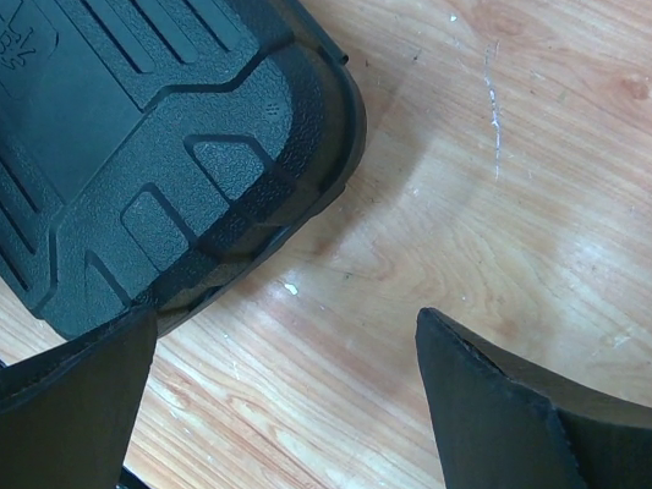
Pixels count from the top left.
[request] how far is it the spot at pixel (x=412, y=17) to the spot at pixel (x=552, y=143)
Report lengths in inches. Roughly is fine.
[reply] 3 inches
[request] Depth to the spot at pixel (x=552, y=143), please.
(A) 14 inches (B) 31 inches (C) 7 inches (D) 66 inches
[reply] (C) 7 inches
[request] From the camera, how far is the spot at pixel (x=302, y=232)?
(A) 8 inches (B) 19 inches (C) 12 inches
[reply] (A) 8 inches
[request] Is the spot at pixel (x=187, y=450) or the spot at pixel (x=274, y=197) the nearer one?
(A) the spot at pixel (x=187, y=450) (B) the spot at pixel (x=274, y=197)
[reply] (B) the spot at pixel (x=274, y=197)
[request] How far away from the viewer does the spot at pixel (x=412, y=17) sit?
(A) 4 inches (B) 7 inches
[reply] (B) 7 inches
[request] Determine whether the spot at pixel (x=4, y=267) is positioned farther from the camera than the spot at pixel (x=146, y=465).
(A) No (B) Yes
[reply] (A) No
